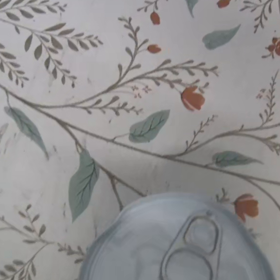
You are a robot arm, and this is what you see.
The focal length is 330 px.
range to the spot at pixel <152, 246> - 4.8 inches.
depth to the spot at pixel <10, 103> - 8.4 inches.
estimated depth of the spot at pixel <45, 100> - 8.4 inches.
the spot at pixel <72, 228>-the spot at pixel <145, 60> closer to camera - The spot at pixel <72, 228>.
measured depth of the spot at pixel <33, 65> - 8.8 inches.
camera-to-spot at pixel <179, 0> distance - 9.9 inches.
